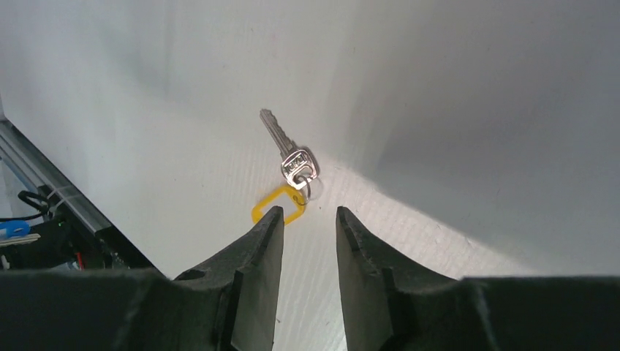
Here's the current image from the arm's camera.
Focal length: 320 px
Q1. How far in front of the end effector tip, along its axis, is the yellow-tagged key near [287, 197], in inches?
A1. Approximately 1.3 in

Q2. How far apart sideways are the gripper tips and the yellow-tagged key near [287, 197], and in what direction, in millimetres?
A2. Left 14 mm

